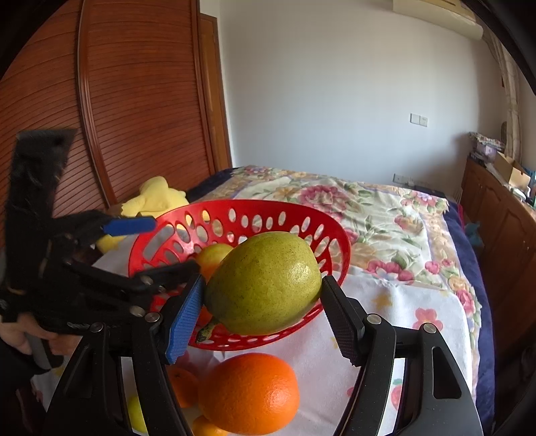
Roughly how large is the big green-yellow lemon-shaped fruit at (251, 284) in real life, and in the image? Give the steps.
True span ≈ 6.2 cm
Edge pixels: (205, 289), (321, 277)
Span in pixels = √((321 - 205)² + (289 - 277)²) = 117 px
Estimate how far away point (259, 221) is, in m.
0.326
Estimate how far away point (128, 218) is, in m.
0.176
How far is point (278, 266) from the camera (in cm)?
9.5
